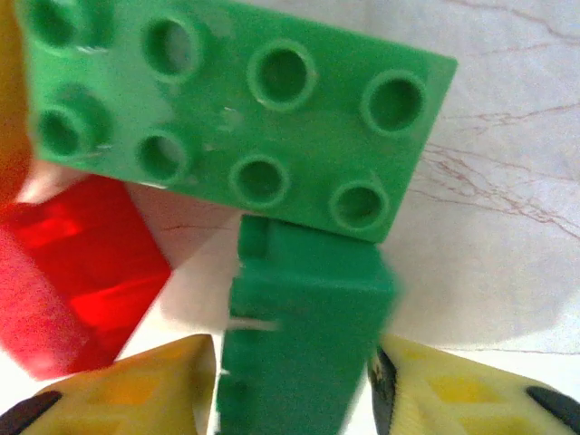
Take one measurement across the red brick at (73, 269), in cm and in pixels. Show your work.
True size ≈ 3.4 cm
Edges: (50, 199), (105, 365)
Size in pixels = √((105 − 50)² + (365 − 199)²) = 175 px
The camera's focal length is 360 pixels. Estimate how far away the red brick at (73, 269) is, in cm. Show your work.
Distance = focal length × true size / size in pixels = 360 × 3.4 / 175 = 7.0 cm
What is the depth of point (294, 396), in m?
0.063
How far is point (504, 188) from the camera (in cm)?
7.6
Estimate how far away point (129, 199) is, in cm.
8.3
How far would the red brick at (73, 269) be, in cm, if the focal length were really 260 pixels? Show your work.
Distance = focal length × true size / size in pixels = 260 × 3.4 / 175 = 5.1 cm
